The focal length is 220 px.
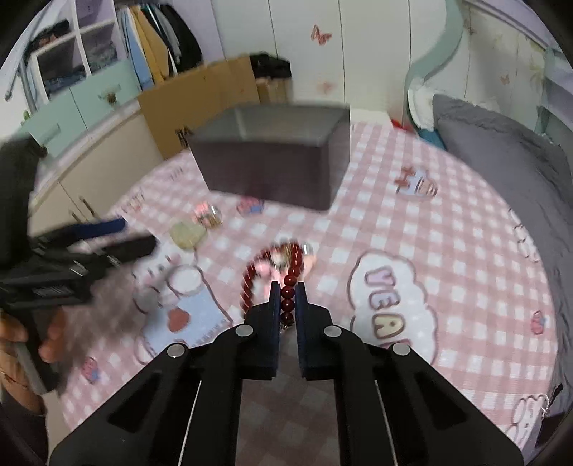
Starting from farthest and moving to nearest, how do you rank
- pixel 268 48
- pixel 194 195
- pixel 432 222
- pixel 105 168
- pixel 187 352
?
pixel 268 48, pixel 105 168, pixel 194 195, pixel 432 222, pixel 187 352

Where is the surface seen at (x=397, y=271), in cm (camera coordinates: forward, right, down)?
(14.1, 7.9, 2.7)

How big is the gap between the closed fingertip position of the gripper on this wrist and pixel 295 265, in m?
0.024

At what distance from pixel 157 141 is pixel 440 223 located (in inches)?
43.59

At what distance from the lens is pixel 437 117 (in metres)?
0.757

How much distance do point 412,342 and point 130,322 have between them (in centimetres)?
20.9

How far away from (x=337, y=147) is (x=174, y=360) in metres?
0.179

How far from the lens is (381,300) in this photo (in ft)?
0.428

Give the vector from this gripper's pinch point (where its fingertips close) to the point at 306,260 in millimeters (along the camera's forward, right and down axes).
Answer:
(27, 14, -17)

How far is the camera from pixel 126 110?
2.417 ft

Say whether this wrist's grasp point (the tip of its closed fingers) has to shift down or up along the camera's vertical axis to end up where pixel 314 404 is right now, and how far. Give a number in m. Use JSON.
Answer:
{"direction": "down", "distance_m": 0.058}

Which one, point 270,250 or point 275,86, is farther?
point 275,86

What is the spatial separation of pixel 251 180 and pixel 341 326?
5.62 inches

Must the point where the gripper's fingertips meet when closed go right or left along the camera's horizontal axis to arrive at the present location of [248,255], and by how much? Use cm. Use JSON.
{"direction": "left", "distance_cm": 3.0}

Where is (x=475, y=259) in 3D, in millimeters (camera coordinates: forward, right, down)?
(132, 156, 21)

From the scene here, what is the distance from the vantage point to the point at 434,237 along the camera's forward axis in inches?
6.03

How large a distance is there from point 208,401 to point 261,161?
16.6 centimetres

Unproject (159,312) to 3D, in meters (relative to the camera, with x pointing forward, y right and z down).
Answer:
(0.145, -0.099, 0.061)

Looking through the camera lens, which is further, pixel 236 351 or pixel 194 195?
pixel 194 195

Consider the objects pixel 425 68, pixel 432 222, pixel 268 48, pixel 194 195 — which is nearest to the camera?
pixel 432 222

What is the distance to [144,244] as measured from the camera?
0.131 metres

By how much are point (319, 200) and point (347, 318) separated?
96mm

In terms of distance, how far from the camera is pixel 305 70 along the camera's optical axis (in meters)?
1.057

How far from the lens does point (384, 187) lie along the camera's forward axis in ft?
0.654

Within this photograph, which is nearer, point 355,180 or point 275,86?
point 355,180

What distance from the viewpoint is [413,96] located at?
895 millimetres

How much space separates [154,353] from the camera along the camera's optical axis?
123 millimetres
